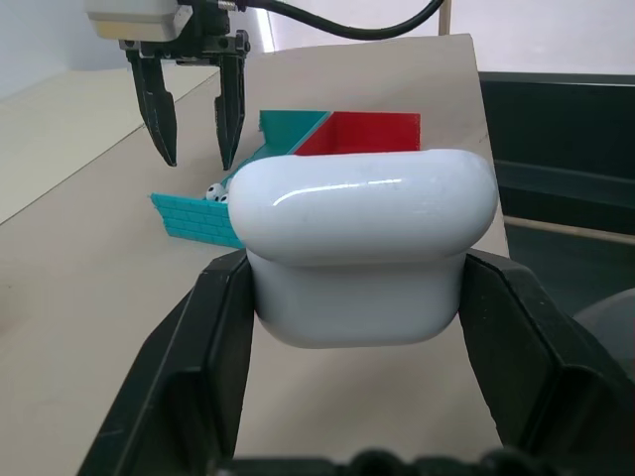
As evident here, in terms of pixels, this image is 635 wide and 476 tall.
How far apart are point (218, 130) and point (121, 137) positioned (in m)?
0.243

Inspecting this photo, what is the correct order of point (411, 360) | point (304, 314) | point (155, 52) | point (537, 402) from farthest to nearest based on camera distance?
point (155, 52), point (411, 360), point (304, 314), point (537, 402)

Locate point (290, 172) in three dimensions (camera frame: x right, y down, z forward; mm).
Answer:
(-5, -13, 72)

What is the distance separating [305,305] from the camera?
0.283 feet

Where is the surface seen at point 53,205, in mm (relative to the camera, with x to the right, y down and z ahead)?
(-227, -31, 334)

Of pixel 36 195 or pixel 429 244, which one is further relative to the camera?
pixel 36 195

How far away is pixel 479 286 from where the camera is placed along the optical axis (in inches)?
3.28

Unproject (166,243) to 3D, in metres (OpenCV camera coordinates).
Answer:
(-0.100, 0.001, 0.260)

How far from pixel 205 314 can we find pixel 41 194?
37.2cm

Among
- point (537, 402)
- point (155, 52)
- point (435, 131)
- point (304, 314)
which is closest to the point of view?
point (537, 402)

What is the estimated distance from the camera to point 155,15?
17.9 centimetres

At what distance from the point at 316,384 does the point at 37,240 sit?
0.256 meters

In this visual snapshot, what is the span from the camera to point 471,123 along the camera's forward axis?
13.31 inches

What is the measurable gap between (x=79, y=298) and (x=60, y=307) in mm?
11

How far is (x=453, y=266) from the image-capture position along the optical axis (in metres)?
0.085

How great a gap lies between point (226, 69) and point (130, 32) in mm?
73

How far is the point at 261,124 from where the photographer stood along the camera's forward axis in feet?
1.155

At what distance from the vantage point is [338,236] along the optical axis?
70 millimetres

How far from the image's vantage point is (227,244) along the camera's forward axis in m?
0.245

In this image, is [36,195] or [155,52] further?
[36,195]

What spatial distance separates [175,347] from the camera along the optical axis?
0.065 m

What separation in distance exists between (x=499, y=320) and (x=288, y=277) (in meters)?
0.043

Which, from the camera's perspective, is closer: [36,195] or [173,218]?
[173,218]
